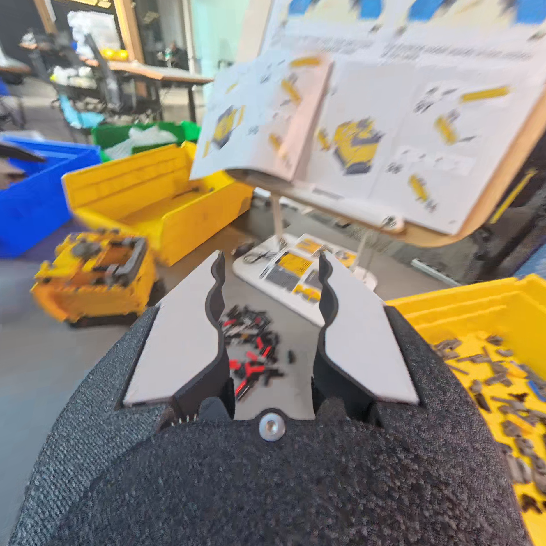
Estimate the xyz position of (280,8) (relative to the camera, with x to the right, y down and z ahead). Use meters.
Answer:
(0.009, -0.305, 0.274)

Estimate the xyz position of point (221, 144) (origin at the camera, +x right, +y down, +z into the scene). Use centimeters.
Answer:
(-6.2, -15.5, 28.7)

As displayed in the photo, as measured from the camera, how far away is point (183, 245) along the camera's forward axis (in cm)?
41.1

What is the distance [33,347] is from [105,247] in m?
0.15

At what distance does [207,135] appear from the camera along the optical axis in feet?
1.03

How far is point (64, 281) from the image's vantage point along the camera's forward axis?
24.9cm

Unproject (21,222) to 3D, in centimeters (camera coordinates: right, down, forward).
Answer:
(-40.8, -8.2, 38.5)

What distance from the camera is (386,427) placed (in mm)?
55

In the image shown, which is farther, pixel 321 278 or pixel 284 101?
pixel 284 101

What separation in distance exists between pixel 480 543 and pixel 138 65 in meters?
4.86

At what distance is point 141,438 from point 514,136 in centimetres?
31.9

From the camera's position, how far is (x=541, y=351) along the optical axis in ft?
0.96

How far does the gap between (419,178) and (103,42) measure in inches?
238.33

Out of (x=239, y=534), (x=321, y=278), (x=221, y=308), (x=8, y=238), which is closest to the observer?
(x=239, y=534)

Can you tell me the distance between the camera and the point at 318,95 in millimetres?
257

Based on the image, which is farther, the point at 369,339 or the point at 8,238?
the point at 8,238

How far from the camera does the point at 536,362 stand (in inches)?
11.78

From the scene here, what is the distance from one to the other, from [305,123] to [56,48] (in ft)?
18.68

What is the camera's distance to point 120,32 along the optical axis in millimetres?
4384

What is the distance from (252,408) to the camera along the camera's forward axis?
25.0 cm

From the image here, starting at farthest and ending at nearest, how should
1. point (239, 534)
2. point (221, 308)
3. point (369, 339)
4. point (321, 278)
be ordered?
point (321, 278) > point (221, 308) > point (369, 339) > point (239, 534)

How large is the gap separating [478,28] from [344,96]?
114mm
